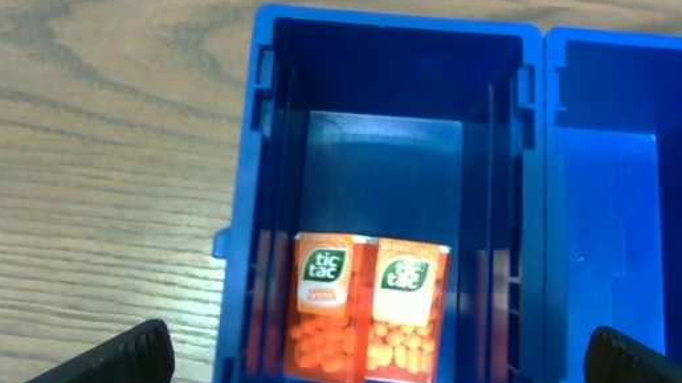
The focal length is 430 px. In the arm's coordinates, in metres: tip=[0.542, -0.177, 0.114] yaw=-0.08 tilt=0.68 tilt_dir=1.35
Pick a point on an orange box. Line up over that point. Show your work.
Orange box: pixel (330, 306)
Going straight down, the gripper lands at: (360, 321)
Error right in the picture ≈ -0.012 m
Error up in the picture ≈ 0.005 m
Picture right, in the arm's axes = (cos(yaw), sin(yaw)) = (cos(-0.08), sin(-0.08)) = (0.997, -0.080)
Picture up, in the arm's axes = (-sin(yaw), cos(yaw)) = (0.080, 0.997)
Move = error right * picture right + error up * picture up = -0.012 * (0.997, -0.080) + 0.005 * (0.080, 0.997) = (-0.012, 0.006) m
New position = tip + move = (0.542, -0.177) + (-0.012, 0.006) = (0.530, -0.171) m
Distance to move = sqrt((-0.012)^2 + 0.006^2) = 0.013 m
Lined up before the move (within 0.02 m)? 0.013 < 0.02, so yes
